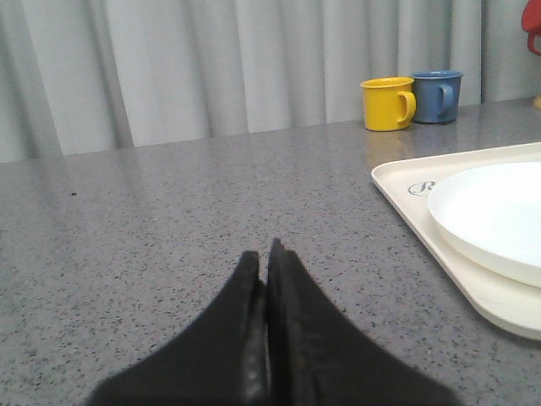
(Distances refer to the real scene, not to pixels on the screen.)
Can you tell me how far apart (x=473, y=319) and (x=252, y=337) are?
19.8cm

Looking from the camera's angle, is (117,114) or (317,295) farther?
(117,114)

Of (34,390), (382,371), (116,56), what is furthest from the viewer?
(116,56)

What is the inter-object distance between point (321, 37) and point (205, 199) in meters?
0.37

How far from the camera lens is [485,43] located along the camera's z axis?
684mm

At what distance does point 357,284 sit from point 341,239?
2.46 inches

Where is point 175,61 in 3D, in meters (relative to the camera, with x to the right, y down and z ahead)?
(-0.151, -0.225, 0.659)

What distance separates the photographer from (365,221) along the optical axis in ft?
1.18

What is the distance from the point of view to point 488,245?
0.29 metres

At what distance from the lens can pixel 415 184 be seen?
16.38 inches

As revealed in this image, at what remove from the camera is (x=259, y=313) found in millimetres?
95

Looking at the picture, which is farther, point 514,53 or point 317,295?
point 514,53

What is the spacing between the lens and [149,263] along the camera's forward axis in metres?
0.34

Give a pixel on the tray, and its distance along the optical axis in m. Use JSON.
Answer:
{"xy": [407, 200], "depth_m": 0.384}

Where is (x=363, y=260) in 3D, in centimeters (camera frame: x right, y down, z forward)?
(6.7, 4.1, 30.4)

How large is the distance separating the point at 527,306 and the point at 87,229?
37.1 centimetres

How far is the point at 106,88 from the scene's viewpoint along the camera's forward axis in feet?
2.25

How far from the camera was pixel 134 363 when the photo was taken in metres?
0.24
